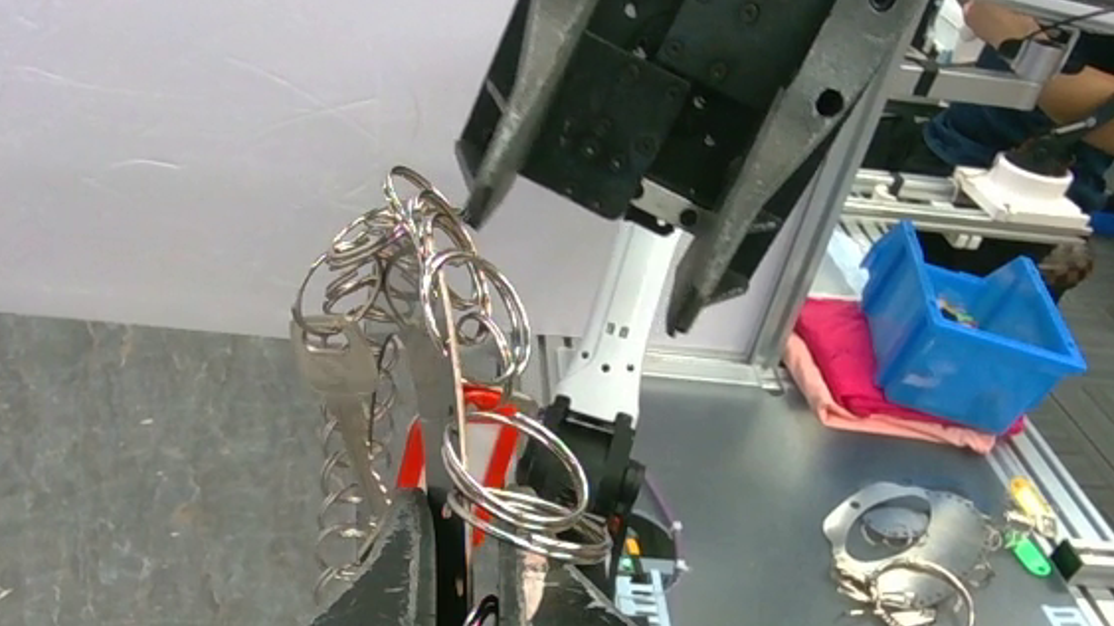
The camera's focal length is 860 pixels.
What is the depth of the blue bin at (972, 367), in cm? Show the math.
Real size ≈ 23.8 cm
Edges: (862, 301), (1085, 369)
Size in the image = √((1085 - 862)² + (369 - 301)²) = 233 px
Distance = focal length · real size / size in the image = 860 · 23.8 / 233 = 87.8 cm
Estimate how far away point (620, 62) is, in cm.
26.5
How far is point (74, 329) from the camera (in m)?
0.880
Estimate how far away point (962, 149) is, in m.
1.506
